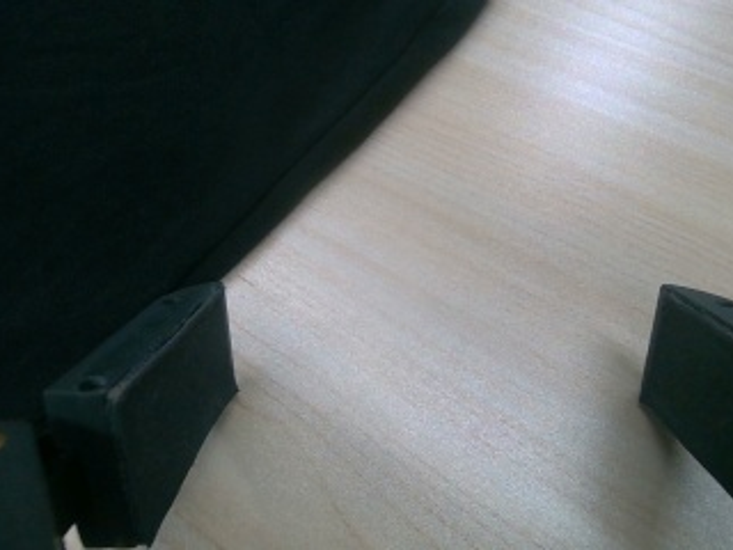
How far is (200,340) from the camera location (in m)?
0.080

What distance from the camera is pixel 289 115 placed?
0.485 ft

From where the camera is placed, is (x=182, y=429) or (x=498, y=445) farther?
(x=498, y=445)

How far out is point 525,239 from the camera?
0.409 feet

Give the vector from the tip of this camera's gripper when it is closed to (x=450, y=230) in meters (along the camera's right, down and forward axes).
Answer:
(0.007, -0.018, 0.015)

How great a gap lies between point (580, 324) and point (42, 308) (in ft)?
0.379

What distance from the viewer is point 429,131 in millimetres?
144

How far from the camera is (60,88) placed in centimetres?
14.9

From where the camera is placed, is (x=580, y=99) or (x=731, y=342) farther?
(x=580, y=99)

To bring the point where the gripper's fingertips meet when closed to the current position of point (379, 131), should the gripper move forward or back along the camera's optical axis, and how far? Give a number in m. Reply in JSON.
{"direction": "forward", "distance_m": 0.033}

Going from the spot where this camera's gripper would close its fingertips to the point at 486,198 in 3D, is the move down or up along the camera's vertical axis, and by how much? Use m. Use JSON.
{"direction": "up", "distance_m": 0.027}

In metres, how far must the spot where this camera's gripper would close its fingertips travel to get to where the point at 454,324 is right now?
0.008

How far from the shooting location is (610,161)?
0.445 ft

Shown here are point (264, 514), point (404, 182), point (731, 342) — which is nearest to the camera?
point (731, 342)

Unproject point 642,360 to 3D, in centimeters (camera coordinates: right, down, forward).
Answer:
(6.2, 1.9, 10.8)

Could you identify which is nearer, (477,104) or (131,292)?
(131,292)

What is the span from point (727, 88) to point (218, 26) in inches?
6.39

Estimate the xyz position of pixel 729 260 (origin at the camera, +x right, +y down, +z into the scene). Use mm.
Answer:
(90, -4, 119)

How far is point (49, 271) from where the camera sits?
4.40 inches

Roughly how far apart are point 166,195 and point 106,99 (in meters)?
0.043

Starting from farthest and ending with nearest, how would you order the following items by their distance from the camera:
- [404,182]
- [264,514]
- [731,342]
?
1. [404,182]
2. [264,514]
3. [731,342]

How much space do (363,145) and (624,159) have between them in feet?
0.242

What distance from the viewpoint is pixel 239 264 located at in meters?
0.125

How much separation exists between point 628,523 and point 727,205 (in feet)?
0.287

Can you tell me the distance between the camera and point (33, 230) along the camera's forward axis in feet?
0.381

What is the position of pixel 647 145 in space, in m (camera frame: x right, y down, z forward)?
(0.080, -0.037, 0.138)

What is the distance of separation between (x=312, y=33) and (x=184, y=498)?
0.456 feet
